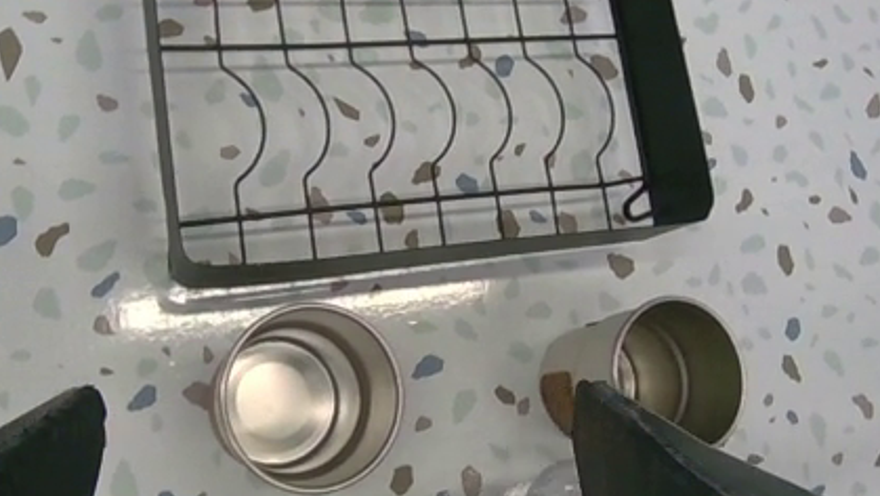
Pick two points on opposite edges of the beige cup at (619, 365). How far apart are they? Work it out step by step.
Real span ≈ 10.3 cm
Opposite edges: (542, 360), (743, 375)
Span in the image = sqrt((743 - 542)^2 + (375 - 360)^2) = 202 px
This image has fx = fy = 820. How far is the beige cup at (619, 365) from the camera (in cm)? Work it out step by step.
Depth = focal length * real span / span in the image = 820 * 10.3 / 202 = 41.8 cm
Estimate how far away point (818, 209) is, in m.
0.554
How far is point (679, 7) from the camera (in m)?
0.549
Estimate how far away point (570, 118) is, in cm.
50.1
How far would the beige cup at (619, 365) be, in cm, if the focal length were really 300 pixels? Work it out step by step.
Depth = focal length * real span / span in the image = 300 * 10.3 / 202 = 15.3 cm
